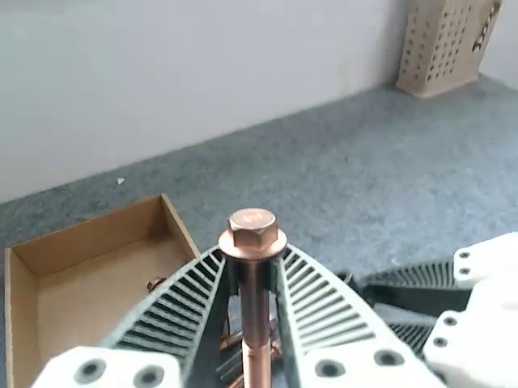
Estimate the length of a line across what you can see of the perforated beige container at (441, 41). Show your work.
True size: about 14.1 cm
Opposite edges: (403, 40), (484, 52)
Apparent size = sqrt((484 - 403)^2 + (52 - 40)^2) = 82 px
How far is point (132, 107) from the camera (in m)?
0.463
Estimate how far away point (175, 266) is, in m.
0.371
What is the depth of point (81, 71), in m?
0.411
